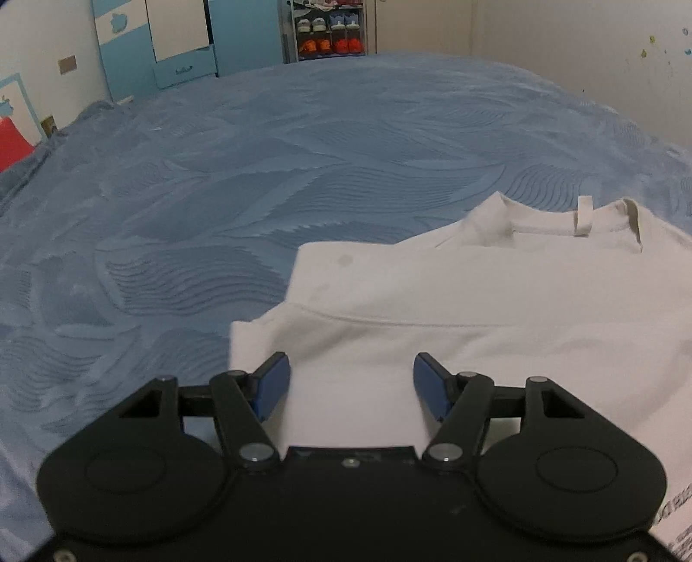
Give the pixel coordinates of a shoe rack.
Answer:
[328, 30]

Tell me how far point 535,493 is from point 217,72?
194.8cm

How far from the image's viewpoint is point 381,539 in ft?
0.134

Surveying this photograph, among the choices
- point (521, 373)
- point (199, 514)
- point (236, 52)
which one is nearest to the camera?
point (199, 514)

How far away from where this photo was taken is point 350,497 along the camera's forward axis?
0.166 ft

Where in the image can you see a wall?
(583,52)

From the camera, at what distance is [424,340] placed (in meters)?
0.153

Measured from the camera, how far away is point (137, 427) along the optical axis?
61 millimetres

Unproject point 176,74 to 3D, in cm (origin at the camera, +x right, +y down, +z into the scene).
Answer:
(-95.6, -121.0, 131.2)

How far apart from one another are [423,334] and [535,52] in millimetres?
2294

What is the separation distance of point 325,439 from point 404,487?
0.277 ft

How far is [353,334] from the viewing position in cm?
15.4

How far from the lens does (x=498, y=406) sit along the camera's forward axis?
3.63 inches

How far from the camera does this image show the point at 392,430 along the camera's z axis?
13.1cm

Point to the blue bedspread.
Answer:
[259,182]

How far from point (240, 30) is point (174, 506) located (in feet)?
6.228

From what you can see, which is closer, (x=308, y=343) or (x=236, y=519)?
(x=236, y=519)

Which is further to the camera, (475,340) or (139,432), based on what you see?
(475,340)

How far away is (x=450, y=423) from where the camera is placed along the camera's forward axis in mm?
73

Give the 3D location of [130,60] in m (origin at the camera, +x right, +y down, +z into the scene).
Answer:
(-1.257, -1.331, 1.174)

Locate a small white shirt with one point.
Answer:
(497, 302)
